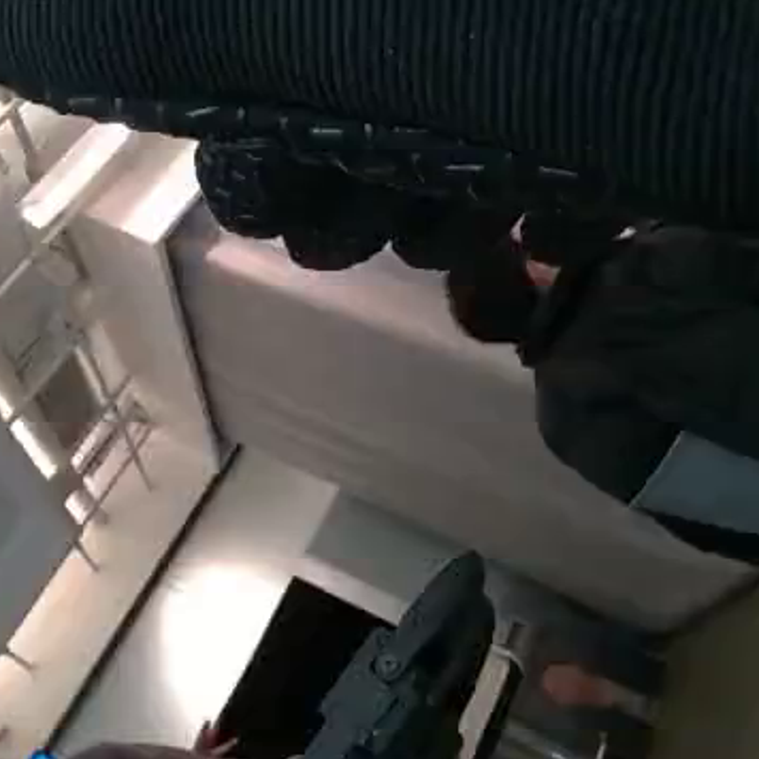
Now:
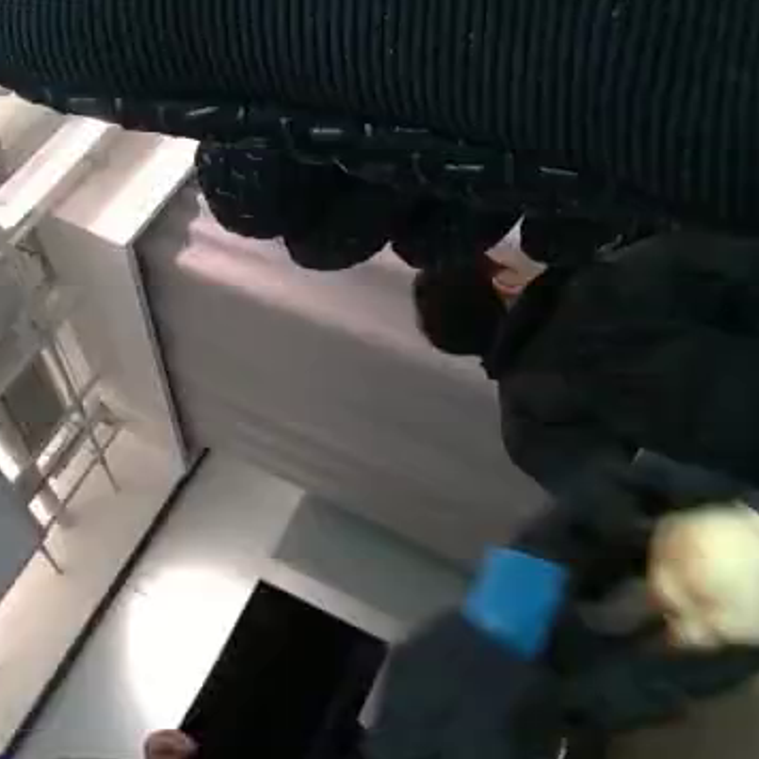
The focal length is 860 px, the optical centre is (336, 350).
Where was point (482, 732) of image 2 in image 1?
moved
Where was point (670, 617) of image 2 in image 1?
moved
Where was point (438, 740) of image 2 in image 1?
moved
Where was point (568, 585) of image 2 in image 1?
moved
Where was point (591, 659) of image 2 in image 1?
moved
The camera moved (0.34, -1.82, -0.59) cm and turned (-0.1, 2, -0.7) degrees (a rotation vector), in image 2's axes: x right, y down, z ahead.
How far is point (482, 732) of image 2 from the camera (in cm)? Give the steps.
Same point in image 1: it moved, so can't triangulate
Depth by eye ≈ 26.5 cm
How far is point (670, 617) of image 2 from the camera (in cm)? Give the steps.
Same point in image 1: it moved, so can't triangulate
Depth by eye ≈ 28.9 cm
